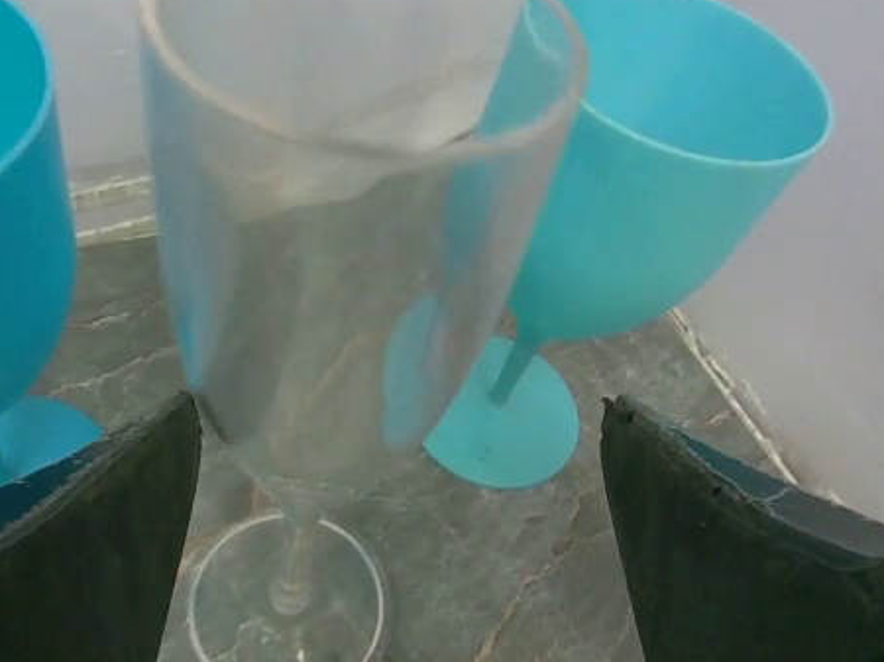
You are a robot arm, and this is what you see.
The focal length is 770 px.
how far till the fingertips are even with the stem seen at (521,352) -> About 0.094 m.
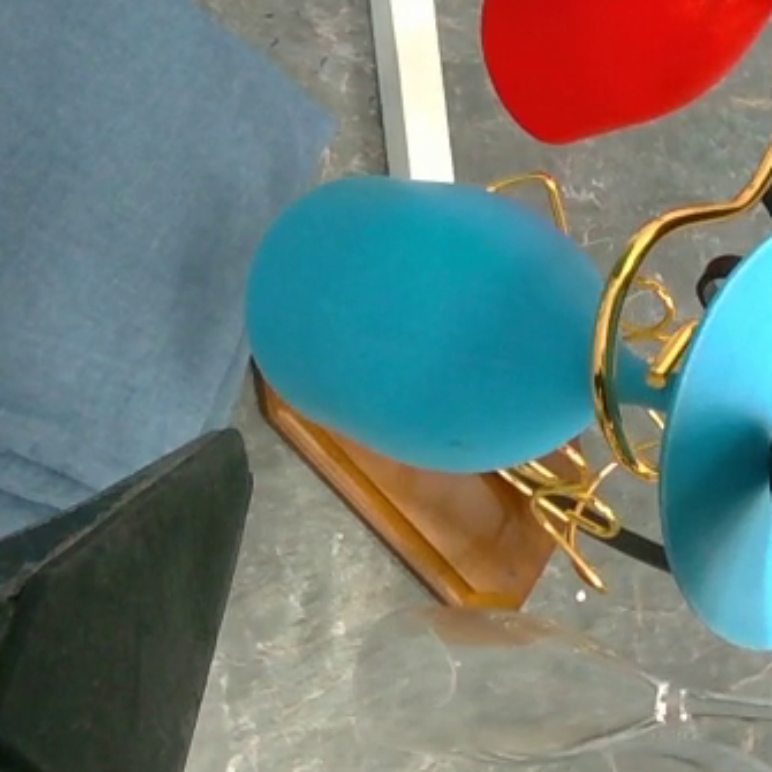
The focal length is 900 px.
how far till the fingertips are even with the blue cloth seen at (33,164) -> About 0.183 m.
